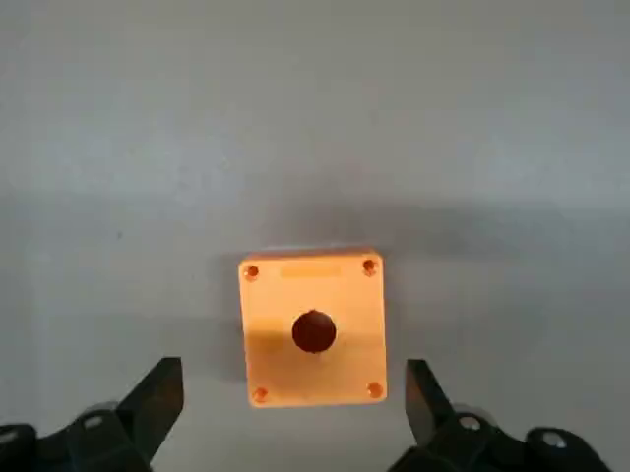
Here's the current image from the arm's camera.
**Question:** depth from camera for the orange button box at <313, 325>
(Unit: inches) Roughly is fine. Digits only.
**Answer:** 8

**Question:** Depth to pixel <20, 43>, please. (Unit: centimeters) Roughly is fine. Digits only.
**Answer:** 20

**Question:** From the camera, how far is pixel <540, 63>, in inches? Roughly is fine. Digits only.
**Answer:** 8

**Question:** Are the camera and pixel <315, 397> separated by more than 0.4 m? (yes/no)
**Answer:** No.

